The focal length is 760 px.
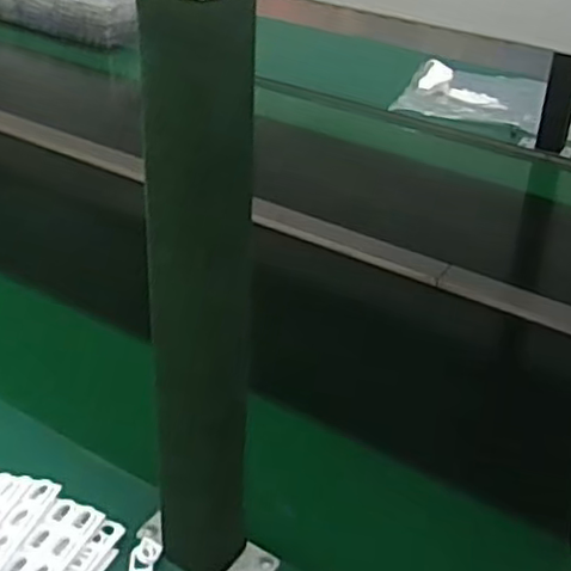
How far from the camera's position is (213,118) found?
1.296 ft

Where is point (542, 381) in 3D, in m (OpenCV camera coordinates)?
(0.413, 0.151, 1.211)

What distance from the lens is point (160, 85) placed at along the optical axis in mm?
378

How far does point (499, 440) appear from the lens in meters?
1.29

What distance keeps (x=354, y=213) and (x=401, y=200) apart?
0.436 feet

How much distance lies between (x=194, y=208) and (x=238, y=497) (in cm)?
23.1

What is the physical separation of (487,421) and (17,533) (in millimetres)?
922

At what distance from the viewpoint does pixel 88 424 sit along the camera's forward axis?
0.79m

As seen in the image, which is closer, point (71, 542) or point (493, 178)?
point (71, 542)

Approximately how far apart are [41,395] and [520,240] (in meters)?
0.88

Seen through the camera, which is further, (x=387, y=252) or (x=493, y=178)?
(x=493, y=178)

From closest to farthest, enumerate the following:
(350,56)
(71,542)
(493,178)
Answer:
(71,542)
(493,178)
(350,56)

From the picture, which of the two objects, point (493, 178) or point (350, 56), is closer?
point (493, 178)

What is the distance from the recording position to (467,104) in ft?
4.35

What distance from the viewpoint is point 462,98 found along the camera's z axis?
135.7cm

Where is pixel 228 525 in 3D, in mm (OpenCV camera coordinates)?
(-38, 164, 554)

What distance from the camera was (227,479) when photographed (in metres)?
0.53

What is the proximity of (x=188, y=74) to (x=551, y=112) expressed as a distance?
938 mm

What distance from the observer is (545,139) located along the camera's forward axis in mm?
1188

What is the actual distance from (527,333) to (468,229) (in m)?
0.26

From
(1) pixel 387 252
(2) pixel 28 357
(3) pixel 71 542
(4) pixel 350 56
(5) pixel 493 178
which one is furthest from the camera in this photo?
(4) pixel 350 56

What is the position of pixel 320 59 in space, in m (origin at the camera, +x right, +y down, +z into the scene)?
(0.078, -0.500, 1.627)

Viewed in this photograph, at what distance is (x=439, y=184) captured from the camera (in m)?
1.46
